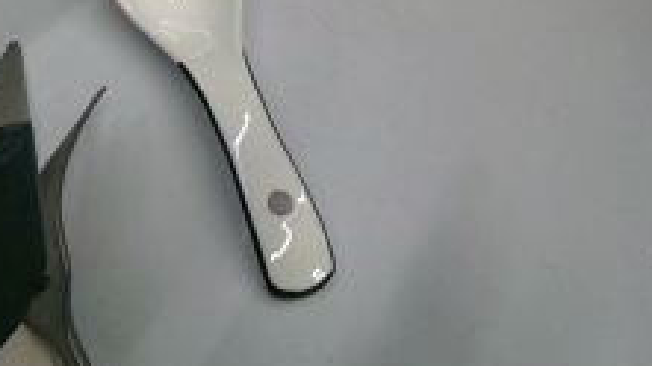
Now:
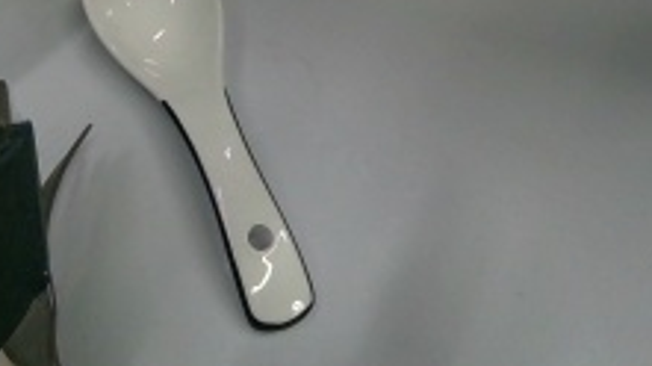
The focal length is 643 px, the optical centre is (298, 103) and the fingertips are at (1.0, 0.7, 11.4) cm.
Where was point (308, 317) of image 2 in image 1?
[329, 285]
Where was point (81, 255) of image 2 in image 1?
[95, 221]
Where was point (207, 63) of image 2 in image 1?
[226, 25]
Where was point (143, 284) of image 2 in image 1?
[159, 250]
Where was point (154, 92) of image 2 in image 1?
[171, 54]
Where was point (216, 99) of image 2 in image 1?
[235, 62]
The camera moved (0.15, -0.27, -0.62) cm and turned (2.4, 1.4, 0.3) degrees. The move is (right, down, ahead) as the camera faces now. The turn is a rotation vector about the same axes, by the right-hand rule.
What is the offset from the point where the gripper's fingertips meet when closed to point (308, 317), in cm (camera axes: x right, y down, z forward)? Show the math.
In image 1: (329, 285)
Lens distortion: small
With the camera's turn undone = (329, 285) rotated by (-2.4, -1.4, -0.3) degrees = (315, 314)
Shift in x = 315 - 308 = 7 px, too small to triangulate
Estimated depth ≈ 15.7 cm
Right of the camera = (x - centre x) · depth / focal length = (308 - 298) · 15.7 / 643 = 0.2 cm
Down from the camera = (y - centre y) · depth / focal length = (317 - 103) · 15.7 / 643 = 5.2 cm
From the fingertips = (right, down, depth) - fingertips = (0.2, 5.2, 15.7) - (1.0, 0.7, 11.4) = (-0.8, 4.5, 4.3) cm
Between the fingers? no
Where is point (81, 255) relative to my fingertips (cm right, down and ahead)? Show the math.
In image 1: (95, 221)
Lens distortion: small
With the camera's turn undone = (95, 221) rotated by (-2.4, -1.4, -0.3) degrees = (76, 251)
Shift in x = 76 - 81 = -5 px, too small to triangulate
Estimated depth ≈ 16.0 cm
Right of the camera = (x - centre x) · depth / focal length = (81 - 298) · 16.0 / 643 = -5.4 cm
Down from the camera = (y - centre y) · depth / focal length = (255 - 103) · 16.0 / 643 = 3.8 cm
From the fingertips = (right, down, depth) - fingertips = (-5.4, 3.8, 16.0) - (1.0, 0.7, 11.4) = (-6.4, 3.1, 4.6) cm
Between the fingers? no
